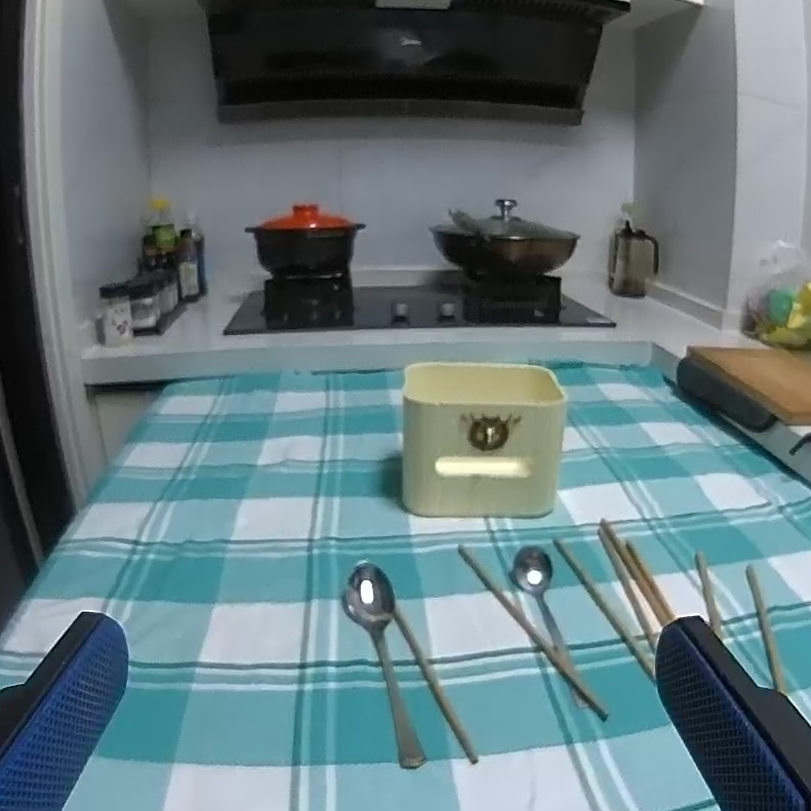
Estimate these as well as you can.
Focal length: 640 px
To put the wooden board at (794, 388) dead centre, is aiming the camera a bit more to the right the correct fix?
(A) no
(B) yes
B

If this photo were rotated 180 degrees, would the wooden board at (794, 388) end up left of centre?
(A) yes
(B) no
A

